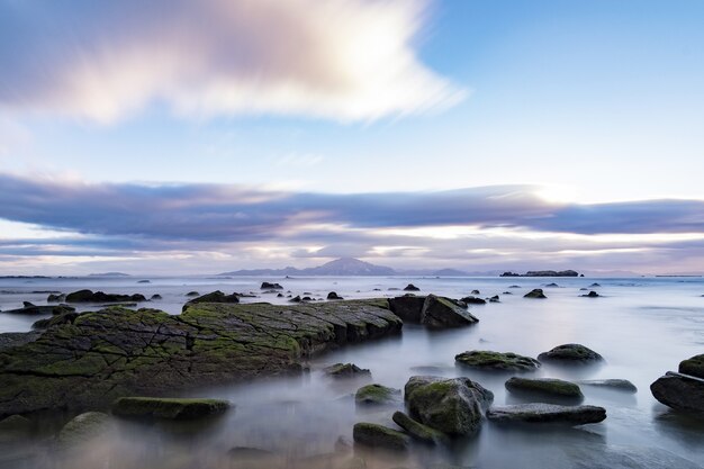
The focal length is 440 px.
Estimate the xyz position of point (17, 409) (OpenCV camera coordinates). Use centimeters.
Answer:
(-530, 278, 699)

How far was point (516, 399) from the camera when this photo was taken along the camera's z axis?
27.8ft

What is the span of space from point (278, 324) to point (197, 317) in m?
2.21

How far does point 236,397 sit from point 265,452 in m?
2.57

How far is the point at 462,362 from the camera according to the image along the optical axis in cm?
1181

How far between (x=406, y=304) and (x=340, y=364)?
1091 cm

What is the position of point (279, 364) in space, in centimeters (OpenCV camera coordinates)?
(-163, 293, 989)

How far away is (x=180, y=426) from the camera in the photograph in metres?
6.68

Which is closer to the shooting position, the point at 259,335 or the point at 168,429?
the point at 168,429

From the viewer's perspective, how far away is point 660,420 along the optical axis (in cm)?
745

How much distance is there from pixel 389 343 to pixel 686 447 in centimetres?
957

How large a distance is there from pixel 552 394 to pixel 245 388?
6.01 metres

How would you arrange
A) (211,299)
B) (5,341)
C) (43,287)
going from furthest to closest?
1. (43,287)
2. (211,299)
3. (5,341)

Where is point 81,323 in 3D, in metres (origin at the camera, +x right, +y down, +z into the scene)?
(-6.19, 2.03, 10.09)

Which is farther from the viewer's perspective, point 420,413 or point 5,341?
point 5,341

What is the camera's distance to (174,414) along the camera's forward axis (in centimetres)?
689

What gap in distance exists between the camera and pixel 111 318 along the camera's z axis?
34.9 ft

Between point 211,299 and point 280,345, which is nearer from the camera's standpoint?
point 280,345

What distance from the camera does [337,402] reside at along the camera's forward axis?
8.14 metres

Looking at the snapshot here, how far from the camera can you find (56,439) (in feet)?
20.0

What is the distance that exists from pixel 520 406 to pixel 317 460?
3692mm

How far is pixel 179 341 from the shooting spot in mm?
10086

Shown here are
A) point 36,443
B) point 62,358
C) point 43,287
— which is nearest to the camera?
point 36,443
